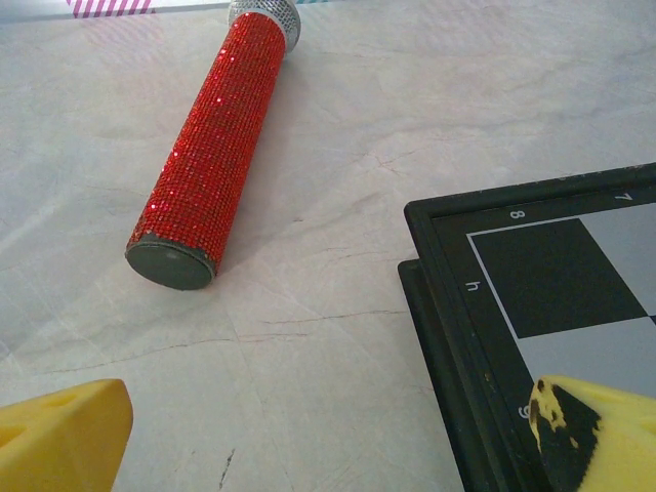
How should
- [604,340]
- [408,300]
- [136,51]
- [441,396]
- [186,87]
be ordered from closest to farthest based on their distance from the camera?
[604,340]
[441,396]
[408,300]
[186,87]
[136,51]

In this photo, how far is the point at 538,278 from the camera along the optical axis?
0.129 meters

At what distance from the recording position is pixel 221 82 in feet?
0.723

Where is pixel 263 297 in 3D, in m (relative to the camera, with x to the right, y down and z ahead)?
(-0.027, 0.023, 0.182)

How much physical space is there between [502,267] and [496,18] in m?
0.278

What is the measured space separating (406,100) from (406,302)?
5.90 inches

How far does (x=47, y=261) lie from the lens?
20.5 centimetres

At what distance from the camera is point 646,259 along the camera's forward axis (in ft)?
0.425

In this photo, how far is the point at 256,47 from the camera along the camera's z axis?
243 mm

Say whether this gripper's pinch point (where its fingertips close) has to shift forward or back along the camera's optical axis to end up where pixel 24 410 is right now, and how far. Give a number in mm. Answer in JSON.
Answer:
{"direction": "back", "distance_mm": 18}

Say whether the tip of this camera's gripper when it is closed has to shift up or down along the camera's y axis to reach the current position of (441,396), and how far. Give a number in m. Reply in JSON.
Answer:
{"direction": "down", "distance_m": 0.019}

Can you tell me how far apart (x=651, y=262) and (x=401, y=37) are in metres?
0.256

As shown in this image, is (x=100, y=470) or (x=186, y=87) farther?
(x=186, y=87)

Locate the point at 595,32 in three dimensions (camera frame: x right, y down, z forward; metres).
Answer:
(0.201, -0.159, 0.295)

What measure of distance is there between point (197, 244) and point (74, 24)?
14.23 inches

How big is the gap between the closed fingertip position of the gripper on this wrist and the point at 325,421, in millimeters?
62

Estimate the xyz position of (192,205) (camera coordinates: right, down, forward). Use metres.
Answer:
(-0.056, -0.018, 0.171)

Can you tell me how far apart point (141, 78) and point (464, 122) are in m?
0.243

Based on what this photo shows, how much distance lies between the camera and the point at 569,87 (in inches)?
10.10

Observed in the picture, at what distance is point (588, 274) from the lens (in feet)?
0.421

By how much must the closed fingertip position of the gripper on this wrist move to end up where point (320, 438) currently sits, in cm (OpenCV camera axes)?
(-0.3, 3.4, 5.1)

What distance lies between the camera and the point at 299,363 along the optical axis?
6.37 inches

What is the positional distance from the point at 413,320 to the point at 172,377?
10.1cm

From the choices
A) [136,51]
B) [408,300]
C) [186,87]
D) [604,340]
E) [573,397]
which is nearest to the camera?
[573,397]

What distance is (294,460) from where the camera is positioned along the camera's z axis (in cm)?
14.0

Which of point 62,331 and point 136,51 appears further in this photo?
point 136,51

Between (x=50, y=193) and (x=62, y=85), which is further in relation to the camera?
(x=62, y=85)
